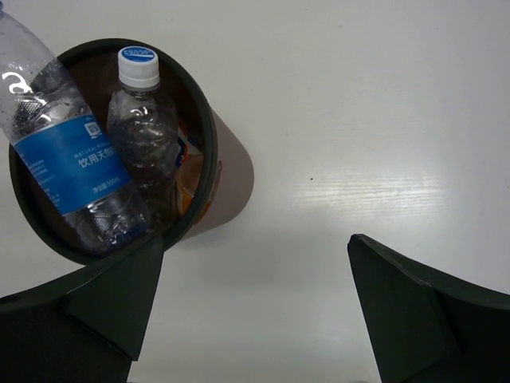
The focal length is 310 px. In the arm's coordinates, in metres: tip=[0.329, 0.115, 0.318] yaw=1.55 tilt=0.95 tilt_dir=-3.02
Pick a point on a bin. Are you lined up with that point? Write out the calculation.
Bin: pixel (101, 51)
Going straight down, the gripper lands at: (300, 226)
Offset right in the picture ~ -0.150 m
Offset up in the picture ~ 0.154 m
Picture right, in the arm's axes = (cos(yaw), sin(yaw)) = (cos(1.55), sin(1.55)) = (0.021, 1.000)
Picture up, in the arm's axes = (-sin(yaw), cos(yaw)) = (-1.000, 0.021)
Move = offset right * picture right + offset up * picture up = -0.150 * (0.021, 1.000) + 0.154 * (-1.000, 0.021) = (-0.157, -0.147) m
Target = tip + move = (0.329, 0.115) + (-0.157, -0.147) = (0.172, -0.032) m
Length of the move = sqrt((-0.157)**2 + (-0.147)**2) = 0.215 m
Lined up (within 0.02 m)? 0.215 >= 0.02, so no
